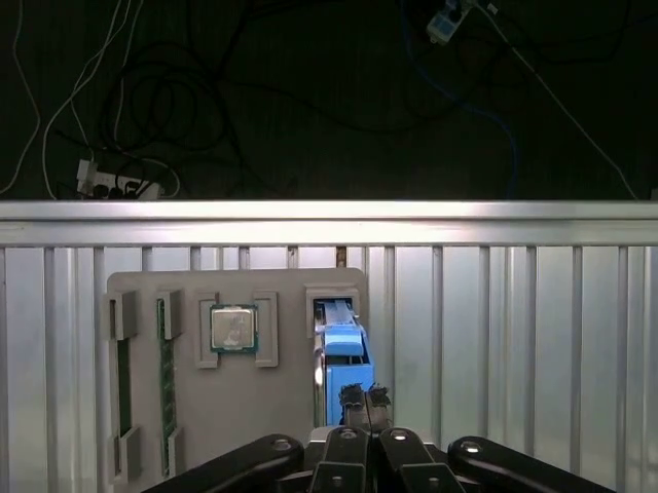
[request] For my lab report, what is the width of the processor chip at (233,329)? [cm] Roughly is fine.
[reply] 4 cm
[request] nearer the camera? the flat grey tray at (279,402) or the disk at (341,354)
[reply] the disk
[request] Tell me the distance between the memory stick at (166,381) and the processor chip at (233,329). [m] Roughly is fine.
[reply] 0.06 m
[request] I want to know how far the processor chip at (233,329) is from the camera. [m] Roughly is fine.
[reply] 0.31 m
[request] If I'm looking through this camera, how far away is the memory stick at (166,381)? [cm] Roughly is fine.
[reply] 31 cm
